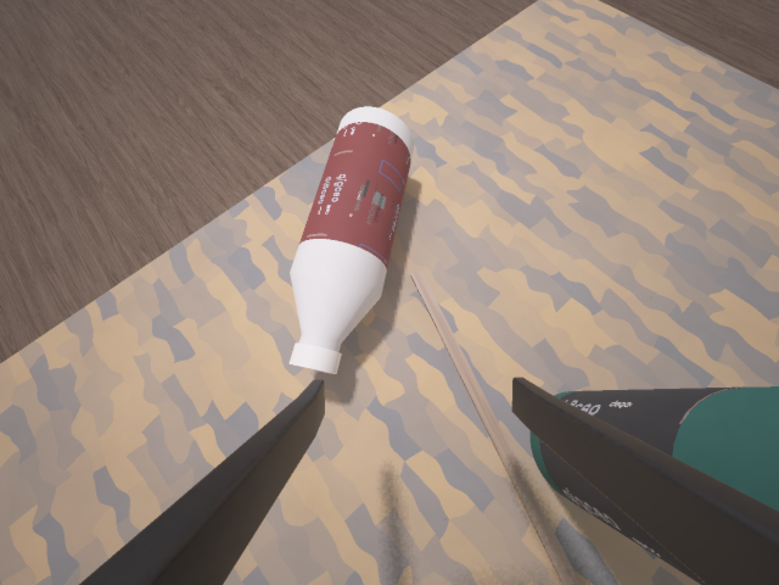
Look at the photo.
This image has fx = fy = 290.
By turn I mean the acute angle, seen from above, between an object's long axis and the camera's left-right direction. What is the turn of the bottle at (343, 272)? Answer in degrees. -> 78 deg
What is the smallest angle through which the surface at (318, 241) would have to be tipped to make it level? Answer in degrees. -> 17 deg
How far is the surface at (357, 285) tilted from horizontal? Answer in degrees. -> 49 deg
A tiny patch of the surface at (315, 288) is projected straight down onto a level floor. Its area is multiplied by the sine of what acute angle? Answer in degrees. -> 62 deg
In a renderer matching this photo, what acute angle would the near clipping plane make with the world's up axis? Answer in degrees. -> 70 deg
